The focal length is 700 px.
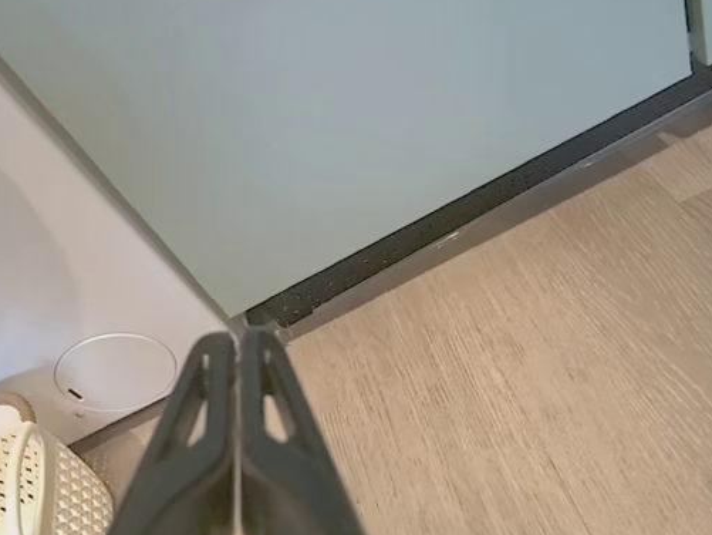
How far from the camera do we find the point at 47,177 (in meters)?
0.457

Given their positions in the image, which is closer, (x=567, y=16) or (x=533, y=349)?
(x=567, y=16)

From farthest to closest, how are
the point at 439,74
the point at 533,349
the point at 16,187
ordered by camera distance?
the point at 533,349 > the point at 439,74 > the point at 16,187

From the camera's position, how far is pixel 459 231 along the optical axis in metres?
0.652

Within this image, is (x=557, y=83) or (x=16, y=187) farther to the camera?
(x=557, y=83)

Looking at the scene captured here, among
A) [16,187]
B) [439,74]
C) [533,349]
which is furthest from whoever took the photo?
[533,349]

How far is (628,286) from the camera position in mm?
585

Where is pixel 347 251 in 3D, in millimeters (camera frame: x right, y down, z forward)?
(-9, -13, 595)

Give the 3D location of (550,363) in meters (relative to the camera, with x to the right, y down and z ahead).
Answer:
(0.147, 0.074, 0.565)

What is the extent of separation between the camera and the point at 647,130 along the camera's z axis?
0.669 meters

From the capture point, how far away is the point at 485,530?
501 mm

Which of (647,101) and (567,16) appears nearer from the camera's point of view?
(567,16)

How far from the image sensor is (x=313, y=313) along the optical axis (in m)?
0.685

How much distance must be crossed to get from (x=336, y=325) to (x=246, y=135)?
0.240 meters

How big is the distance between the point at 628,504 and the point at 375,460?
18.1cm

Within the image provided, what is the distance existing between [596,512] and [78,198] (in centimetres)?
41.2

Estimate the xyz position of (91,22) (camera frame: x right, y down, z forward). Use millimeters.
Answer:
(-160, -149, 399)

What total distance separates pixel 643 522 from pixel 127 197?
1.335ft

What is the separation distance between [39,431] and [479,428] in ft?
1.138

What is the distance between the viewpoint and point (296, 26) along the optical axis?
445mm

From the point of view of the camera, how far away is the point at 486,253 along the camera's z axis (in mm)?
646

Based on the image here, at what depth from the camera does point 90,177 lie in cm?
47.0

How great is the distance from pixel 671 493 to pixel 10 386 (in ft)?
1.712
